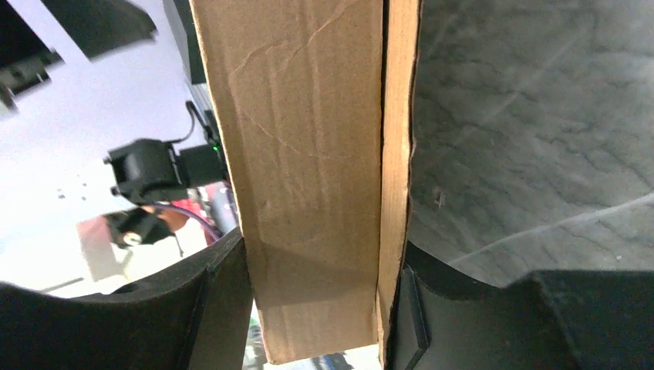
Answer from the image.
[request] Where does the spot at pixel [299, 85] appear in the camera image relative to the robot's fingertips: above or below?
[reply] above
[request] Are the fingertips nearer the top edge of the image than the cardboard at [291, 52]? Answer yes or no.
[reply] no
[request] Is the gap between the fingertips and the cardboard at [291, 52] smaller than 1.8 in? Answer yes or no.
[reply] no
